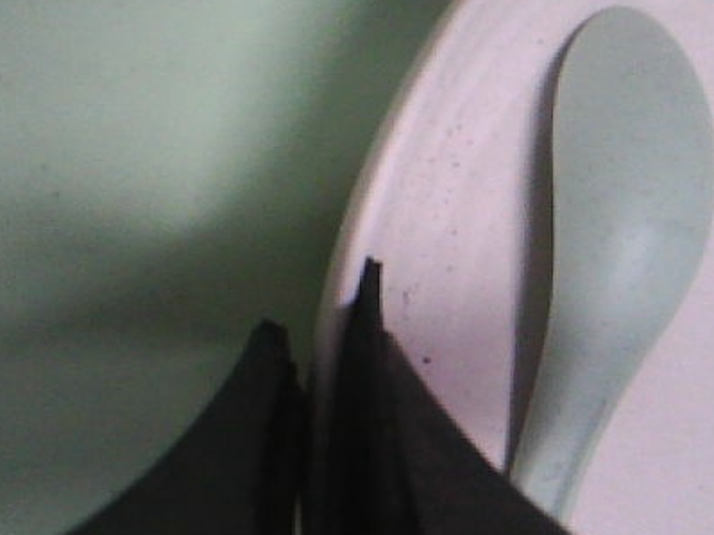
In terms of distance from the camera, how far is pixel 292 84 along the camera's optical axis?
0.14 meters

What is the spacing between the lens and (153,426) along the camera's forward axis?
134mm

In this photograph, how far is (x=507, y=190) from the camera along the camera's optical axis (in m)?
0.16

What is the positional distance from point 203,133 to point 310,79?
0.02 meters

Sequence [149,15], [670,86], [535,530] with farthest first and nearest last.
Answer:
[670,86], [149,15], [535,530]

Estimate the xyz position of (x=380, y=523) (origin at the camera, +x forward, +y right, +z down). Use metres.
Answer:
(0.090, 0.002, 0.025)

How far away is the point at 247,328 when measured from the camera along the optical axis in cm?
14.2

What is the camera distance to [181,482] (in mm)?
78

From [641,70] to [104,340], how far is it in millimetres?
114

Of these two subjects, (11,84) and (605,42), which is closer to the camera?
(11,84)

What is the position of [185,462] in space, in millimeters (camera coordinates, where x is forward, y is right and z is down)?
(82, -16, 18)

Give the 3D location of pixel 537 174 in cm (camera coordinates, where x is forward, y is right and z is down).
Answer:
(16.6, 3.4, -1.8)

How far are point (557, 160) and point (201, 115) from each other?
2.75 inches

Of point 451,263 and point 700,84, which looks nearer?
point 451,263

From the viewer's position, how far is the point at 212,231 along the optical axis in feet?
0.45

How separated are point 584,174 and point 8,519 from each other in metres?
0.12

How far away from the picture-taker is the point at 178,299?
0.444 ft

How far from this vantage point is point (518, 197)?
163 millimetres

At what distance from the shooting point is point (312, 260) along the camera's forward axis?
148 millimetres

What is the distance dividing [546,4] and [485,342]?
0.204 ft

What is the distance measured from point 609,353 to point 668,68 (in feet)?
0.19

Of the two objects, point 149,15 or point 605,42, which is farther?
point 605,42

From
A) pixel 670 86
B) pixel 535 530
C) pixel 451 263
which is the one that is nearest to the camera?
pixel 535 530
